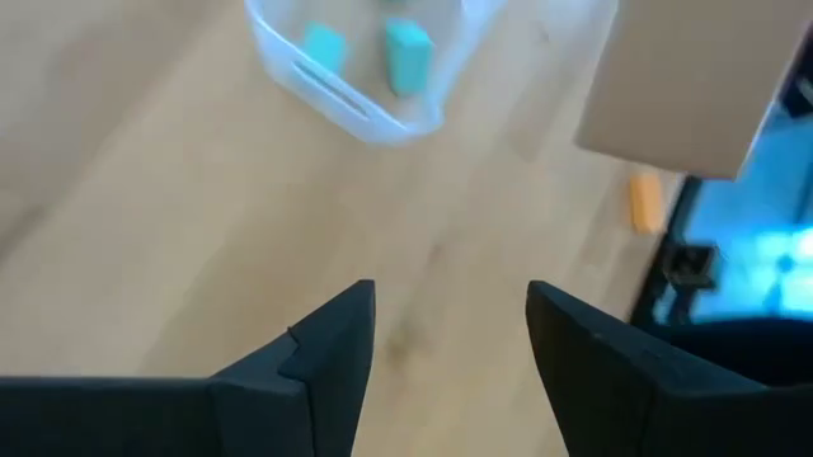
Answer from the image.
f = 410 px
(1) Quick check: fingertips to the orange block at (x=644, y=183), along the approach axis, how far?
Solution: Roughly 13.3 inches
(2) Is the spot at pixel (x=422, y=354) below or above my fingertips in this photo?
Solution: Below
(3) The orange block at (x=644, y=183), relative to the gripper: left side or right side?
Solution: Right
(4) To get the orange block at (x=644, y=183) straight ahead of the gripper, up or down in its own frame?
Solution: Down
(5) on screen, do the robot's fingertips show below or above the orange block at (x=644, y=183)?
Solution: Below
